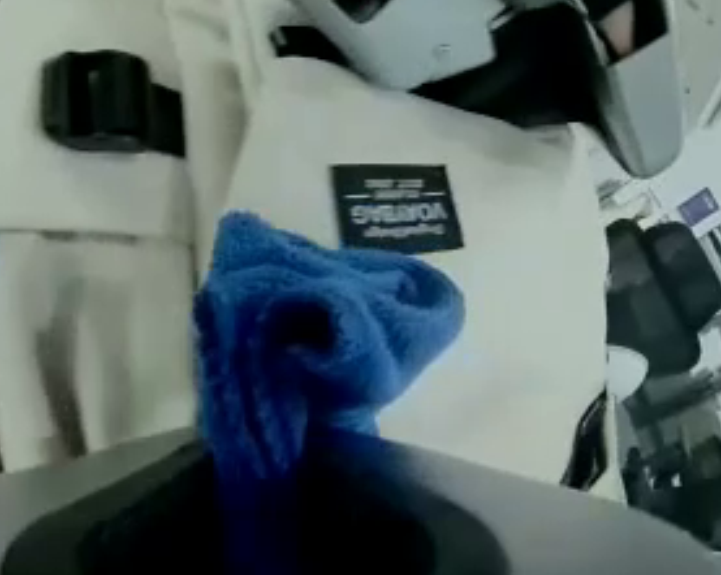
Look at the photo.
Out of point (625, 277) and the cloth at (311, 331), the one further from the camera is point (625, 277).
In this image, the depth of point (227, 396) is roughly 8.6 cm.
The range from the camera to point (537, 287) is 18.2 cm.
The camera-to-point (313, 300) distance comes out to 9.4 cm.
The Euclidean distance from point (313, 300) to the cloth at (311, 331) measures 0.8 cm.
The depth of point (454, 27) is 10.3 cm.
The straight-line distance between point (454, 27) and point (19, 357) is 15.5 cm.
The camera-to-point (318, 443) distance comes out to 9.4 cm.
